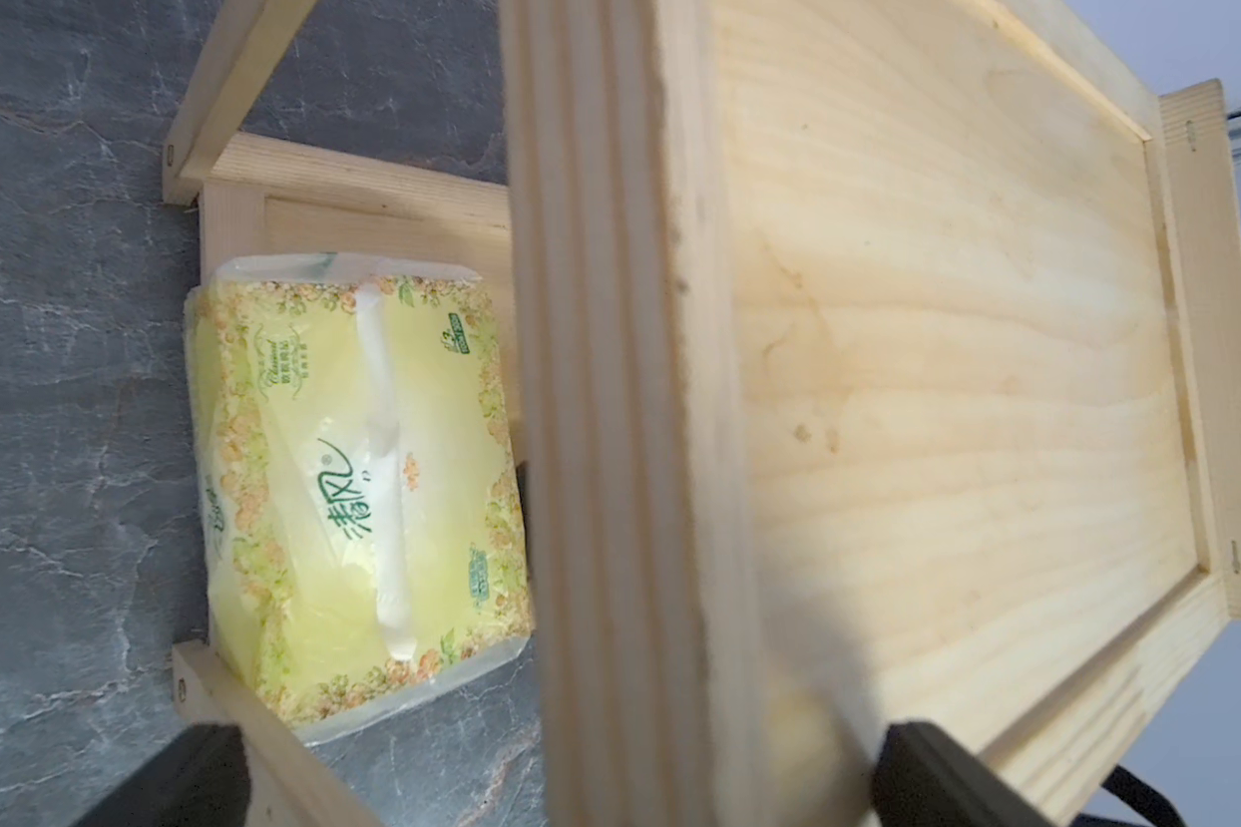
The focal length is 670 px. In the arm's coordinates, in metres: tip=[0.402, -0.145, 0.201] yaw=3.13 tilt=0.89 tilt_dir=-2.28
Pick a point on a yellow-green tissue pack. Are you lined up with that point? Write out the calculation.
Yellow-green tissue pack: at (370, 601)
Spot straight below the gripper: (281, 633)
Offset right in the picture ≈ 0.026 m
Offset up in the picture ≈ 0.005 m
Picture right, in the arm's axes = (cos(yaw), sin(yaw)) = (cos(3.13), sin(3.13)) = (-1.000, 0.012)
Picture up, in the arm's axes = (-sin(yaw), cos(yaw)) = (-0.012, -1.000)
Move = offset right × picture right + offset up × picture up = 0.026 × (-1.000, 0.012) + 0.005 × (-0.012, -1.000) = (-0.026, -0.005) m
Goal = tip + move = (0.402, -0.145) + (-0.026, -0.005) = (0.376, -0.150) m
Distance to move = √((-0.026)² + (-0.005)²) = 0.026 m
Lined up (within 0.02 m)? 0.026 ≥ 0.02, so no
